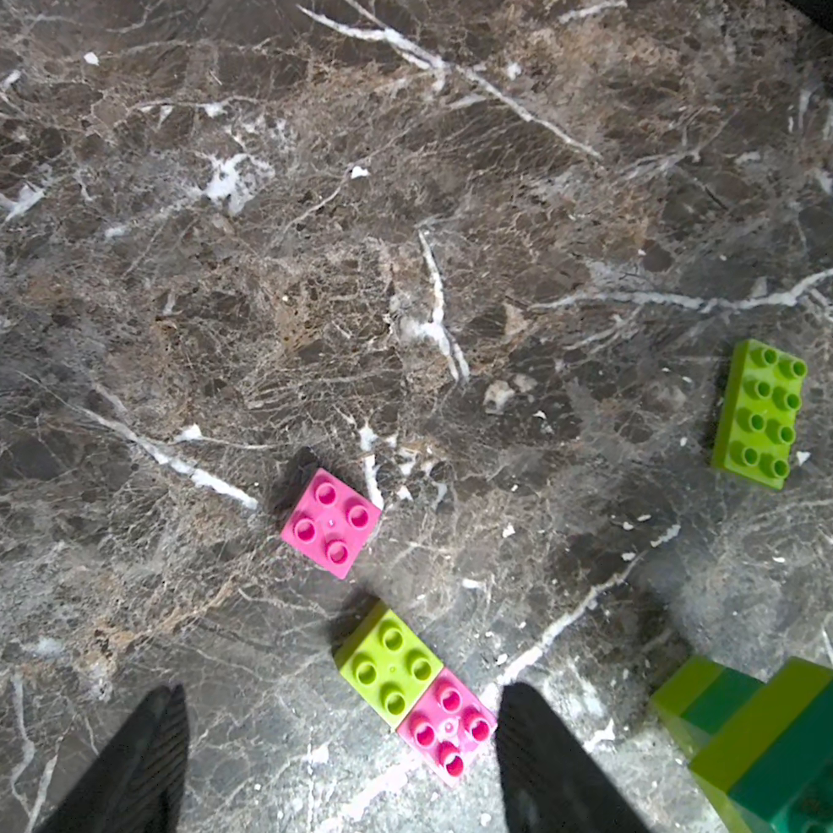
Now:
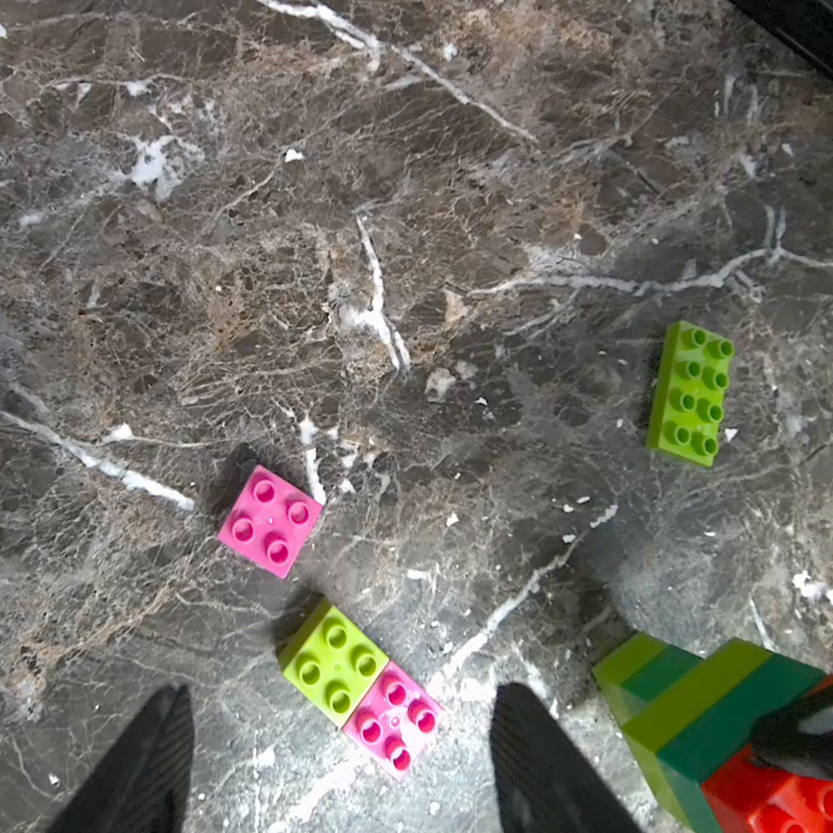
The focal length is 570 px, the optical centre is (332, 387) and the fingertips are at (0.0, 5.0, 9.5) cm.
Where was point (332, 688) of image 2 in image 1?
[387, 689]
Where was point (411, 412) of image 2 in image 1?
[469, 423]
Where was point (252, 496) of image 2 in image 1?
[314, 498]
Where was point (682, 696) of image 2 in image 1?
[747, 727]
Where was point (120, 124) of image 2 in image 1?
[198, 143]
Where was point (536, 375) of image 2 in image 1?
[596, 390]
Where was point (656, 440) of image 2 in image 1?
[721, 460]
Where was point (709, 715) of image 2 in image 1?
[776, 749]
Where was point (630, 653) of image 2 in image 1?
[691, 676]
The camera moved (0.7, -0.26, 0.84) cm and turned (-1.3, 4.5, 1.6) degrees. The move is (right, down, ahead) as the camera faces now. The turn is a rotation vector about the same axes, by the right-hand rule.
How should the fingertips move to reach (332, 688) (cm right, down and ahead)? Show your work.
Same point in image 1: (387, 689)
Lens distortion: small
With the camera's turn undone = (387, 689) rotated by (1.3, -4.5, -1.6) degrees = (350, 670)
Disparity in x = 350 - 332 = 18 px
Pixels from centre = 350 - 332 = 18 px
Depth = (focal length * move right - pixels from centre * move ahead) / disparity = (570 * 0.7 - 18 * 0.84) / 18 = (399 - 15.12) / 18 = 383.88 / 18 = 21.3 cm
Right of the camera ~ 0.0 cm
Down from the camera ~ 10.5 cm
From the fingertips = (right, down, depth) - fingertips = (0.0, 10.5, 21.3) - (0.0, 5.0, 9.5) = (0.0, 5.5, 11.8) cm
Is that point where the fingertips would close? no
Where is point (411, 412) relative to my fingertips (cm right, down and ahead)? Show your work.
Same point in image 1: (469, 423)
Lens distortion: small
With the camera's turn undone = (469, 423) rotated by (1.3, -4.5, -1.6) degrees = (423, 406)
Disparity in x = 423 - 411 = 12 px
Pixels from centre = 423 - 332 = 91 px
Depth = (focal length * move right - pixels from centre * move ahead) / disparity = (570 * 0.7 - 91 * 0.84) / 12 = (399 - 76.44) / 12 = 322.56 / 12 = 26.9 cm
Right of the camera = (x - centre x) * depth / focal length = (411 - 332) * 26.9 / 570 = 3.7 cm
Down from the camera = (y - centre y) * depth / focal length = (412 - 387) * 26.9 / 570 = 1.2 cm
From the fingertips = (right, down, depth) - fingertips = (3.7, 1.2, 26.9) - (0.0, 5.0, 9.5) = (3.7, -3.8, 17.4) cm
Is that point where the fingertips would close? no
